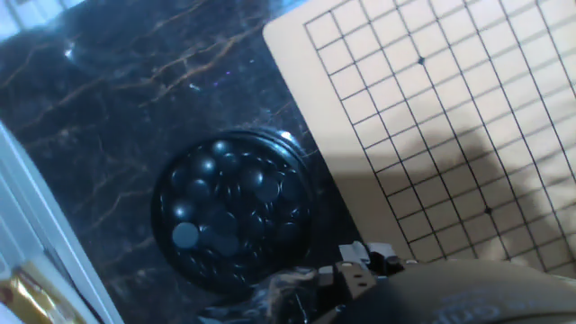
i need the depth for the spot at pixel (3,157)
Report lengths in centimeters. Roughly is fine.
38
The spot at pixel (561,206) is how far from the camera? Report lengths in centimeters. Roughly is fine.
34
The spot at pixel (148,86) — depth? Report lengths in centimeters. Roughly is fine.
36
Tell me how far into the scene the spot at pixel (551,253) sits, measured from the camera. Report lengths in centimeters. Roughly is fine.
34
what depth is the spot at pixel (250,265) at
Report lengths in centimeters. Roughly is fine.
32
